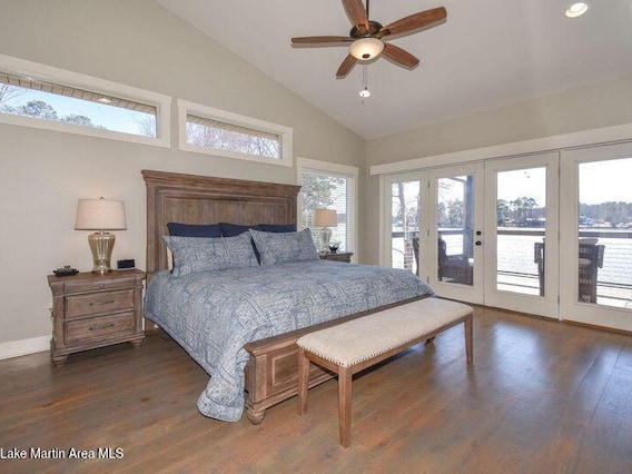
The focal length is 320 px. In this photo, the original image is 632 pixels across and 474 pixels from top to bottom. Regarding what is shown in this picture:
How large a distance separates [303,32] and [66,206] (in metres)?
3.06

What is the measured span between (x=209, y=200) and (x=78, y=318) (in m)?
1.83

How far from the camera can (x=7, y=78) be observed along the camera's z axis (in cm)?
287

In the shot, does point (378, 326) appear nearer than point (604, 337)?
Yes

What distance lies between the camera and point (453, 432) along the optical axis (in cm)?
186

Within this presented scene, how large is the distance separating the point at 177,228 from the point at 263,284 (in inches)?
63.1

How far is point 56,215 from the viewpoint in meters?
3.02

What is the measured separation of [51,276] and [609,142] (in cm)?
576

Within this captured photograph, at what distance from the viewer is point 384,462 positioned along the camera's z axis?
5.32ft

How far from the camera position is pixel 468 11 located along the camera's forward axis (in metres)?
3.08

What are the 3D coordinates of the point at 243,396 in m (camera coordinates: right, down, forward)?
(-0.44, 0.96, 1.95)

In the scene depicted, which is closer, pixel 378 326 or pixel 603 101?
pixel 378 326

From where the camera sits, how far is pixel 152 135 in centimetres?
365

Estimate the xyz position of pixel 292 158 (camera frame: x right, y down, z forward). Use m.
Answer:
(-0.36, -1.18, 4.85)

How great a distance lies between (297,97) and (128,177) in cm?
274

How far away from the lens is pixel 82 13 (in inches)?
123

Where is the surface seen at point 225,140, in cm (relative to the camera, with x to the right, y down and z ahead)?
(-120, -127, 426)

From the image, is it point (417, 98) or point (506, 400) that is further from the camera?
point (417, 98)

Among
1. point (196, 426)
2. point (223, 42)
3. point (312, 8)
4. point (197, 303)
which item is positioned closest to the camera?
point (196, 426)

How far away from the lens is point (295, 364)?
2.11 metres

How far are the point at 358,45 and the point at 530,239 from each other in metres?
3.38

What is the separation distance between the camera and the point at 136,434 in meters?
1.80

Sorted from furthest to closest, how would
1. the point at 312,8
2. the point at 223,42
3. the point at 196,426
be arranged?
the point at 223,42 → the point at 312,8 → the point at 196,426
